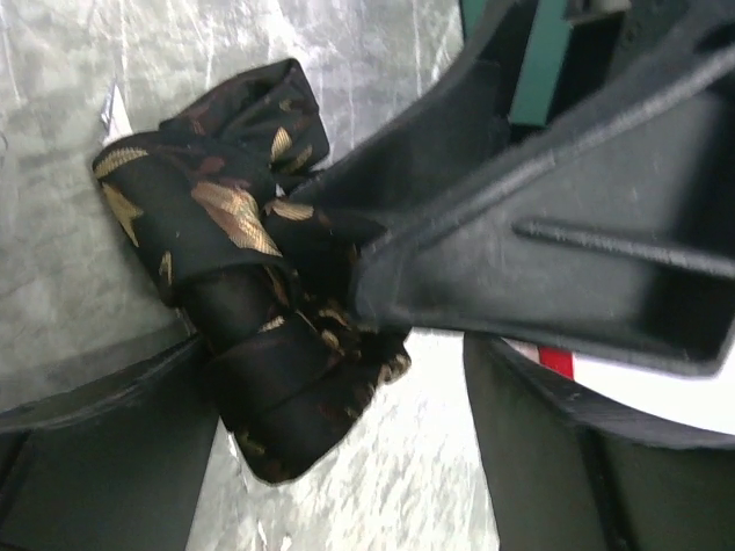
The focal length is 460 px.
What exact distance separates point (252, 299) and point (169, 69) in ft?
0.268

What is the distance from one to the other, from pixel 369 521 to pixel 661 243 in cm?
20.7

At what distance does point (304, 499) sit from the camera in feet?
0.632

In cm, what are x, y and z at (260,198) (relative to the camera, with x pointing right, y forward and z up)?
(-2.9, 12.3, 2.1)

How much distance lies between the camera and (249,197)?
0.118m

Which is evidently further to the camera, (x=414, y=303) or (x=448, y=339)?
(x=448, y=339)

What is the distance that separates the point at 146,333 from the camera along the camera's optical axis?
5.21 inches

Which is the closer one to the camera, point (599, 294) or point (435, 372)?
point (599, 294)

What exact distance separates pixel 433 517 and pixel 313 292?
247mm

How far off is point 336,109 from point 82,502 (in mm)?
184

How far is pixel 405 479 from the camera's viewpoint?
0.893 feet

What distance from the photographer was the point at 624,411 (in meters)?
0.080

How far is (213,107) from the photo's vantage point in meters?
0.135

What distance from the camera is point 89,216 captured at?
11.9 centimetres

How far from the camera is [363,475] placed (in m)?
0.232

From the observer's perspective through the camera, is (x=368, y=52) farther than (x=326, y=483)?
Yes

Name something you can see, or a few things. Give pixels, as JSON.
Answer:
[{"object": "tie", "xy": [245, 299]}]

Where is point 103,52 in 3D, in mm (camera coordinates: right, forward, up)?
(-71, 122, 60)
